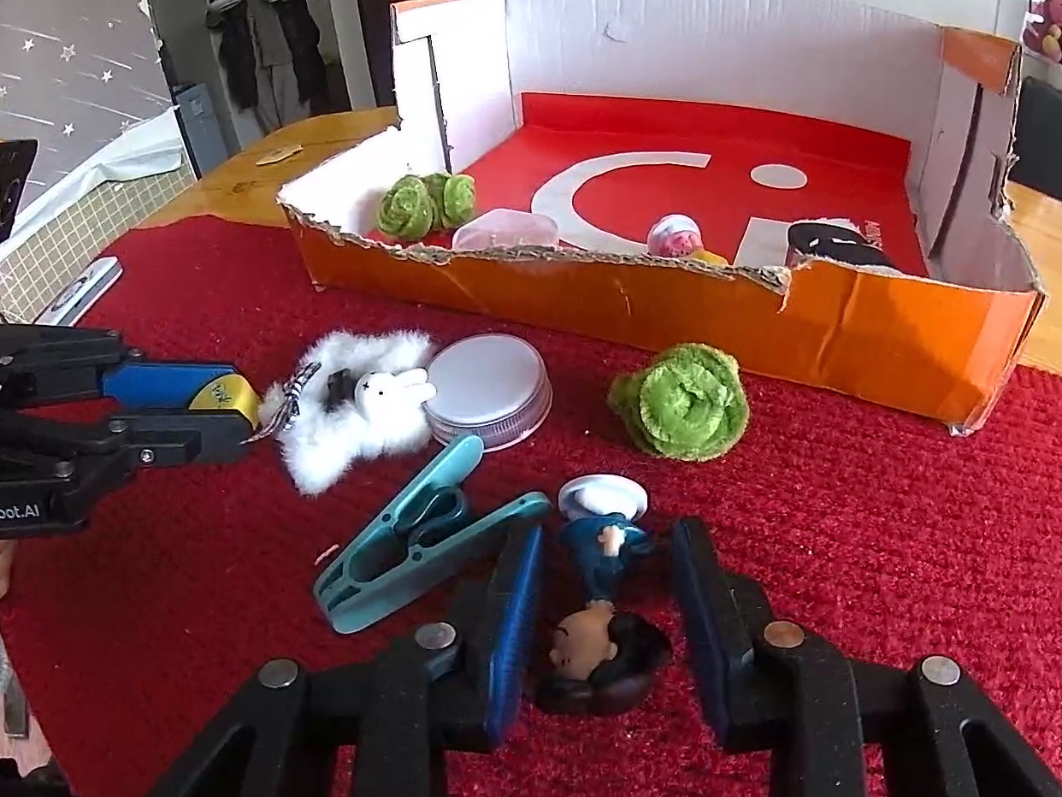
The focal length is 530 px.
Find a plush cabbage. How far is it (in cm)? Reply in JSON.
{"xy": [681, 404], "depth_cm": 12.0}
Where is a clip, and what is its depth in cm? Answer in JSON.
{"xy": [412, 540], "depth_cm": 11.4}
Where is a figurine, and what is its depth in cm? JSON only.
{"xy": [604, 600], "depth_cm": 10.3}
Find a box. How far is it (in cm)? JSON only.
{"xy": [865, 335], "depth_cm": 12.3}
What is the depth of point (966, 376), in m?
0.124
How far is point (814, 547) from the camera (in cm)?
12.0
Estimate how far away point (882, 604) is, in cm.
10.8
